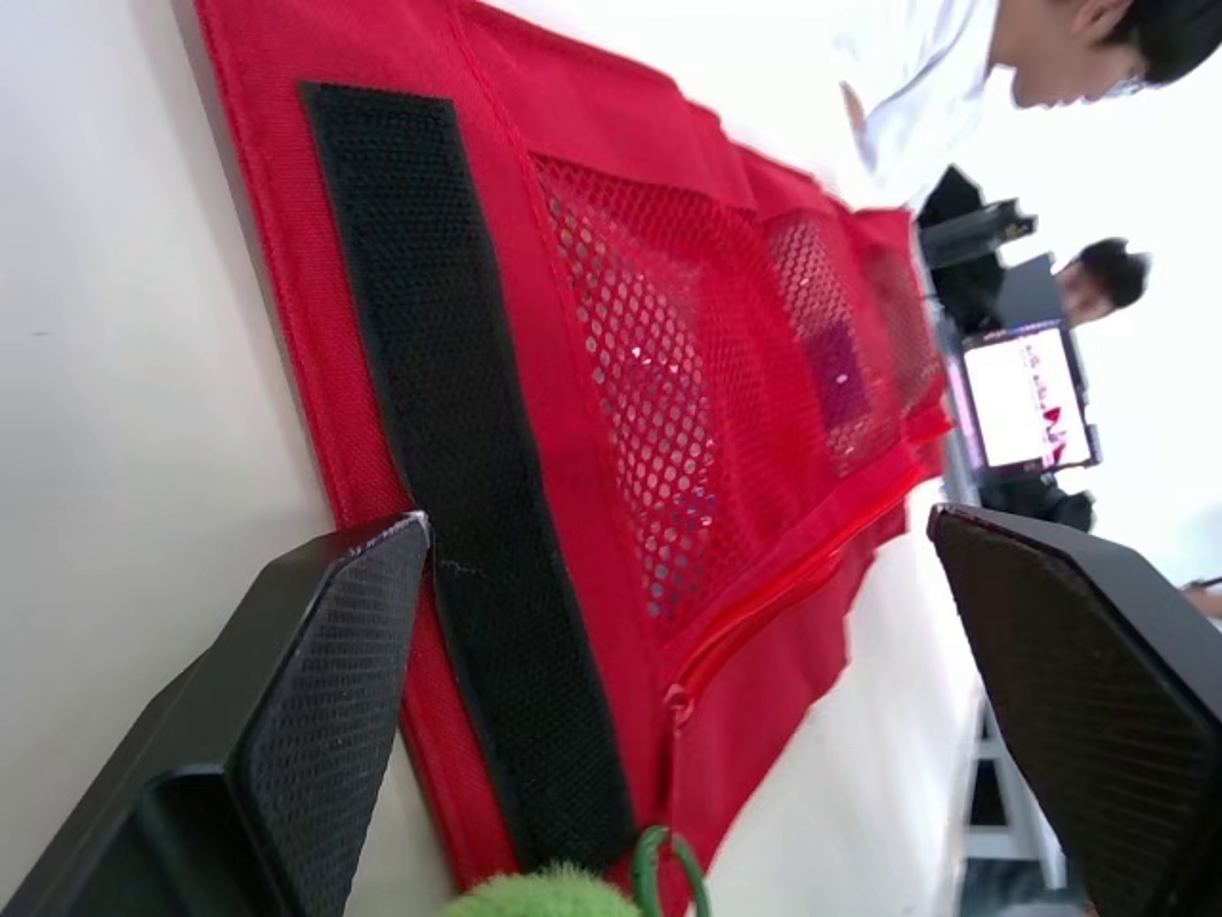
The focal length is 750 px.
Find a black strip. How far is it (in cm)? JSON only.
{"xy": [447, 497], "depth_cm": 10.7}
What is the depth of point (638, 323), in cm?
15.2
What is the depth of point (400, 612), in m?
0.085
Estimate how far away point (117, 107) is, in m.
0.087
